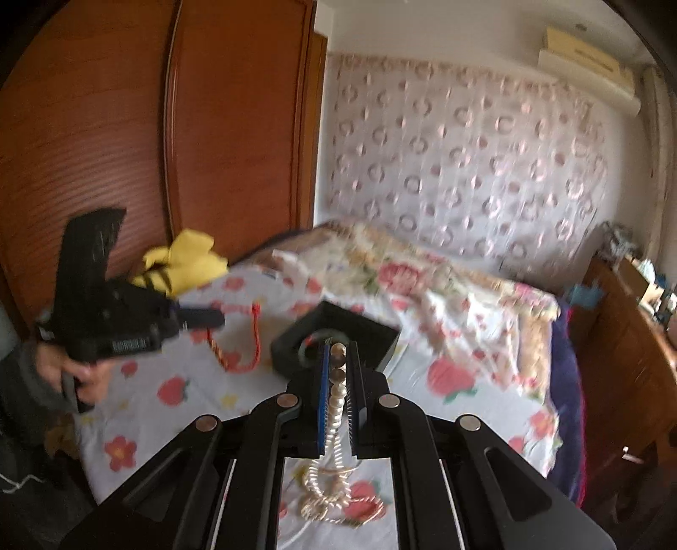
What depth would a depth sensor at the camera report for the spot at (x=263, y=310)?
A) 18 in
B) 9 in
-> A
Estimate the distance between the camera and the spot at (x=352, y=102).
A) 20 in
B) 71 in
C) 38 in
-> B
Okay, how far behind the wooden wardrobe near (x=169, y=148) does the spot at (x=488, y=270) sit?
A) 97 in
B) 22 in
C) 47 in
D) 203 in
-> C
Depth-wise, which is further back, the spot at (x=386, y=394) or the spot at (x=196, y=226)?
A) the spot at (x=386, y=394)
B) the spot at (x=196, y=226)
-> B
I'd like the distance from the camera to the box near (x=339, y=334).
A) 4 in
B) 15 in
C) 6 in
D) 9 in
-> B
Is the spot at (x=203, y=211) in front of the spot at (x=343, y=496), as seen from the camera?
A) No
B) Yes
-> A
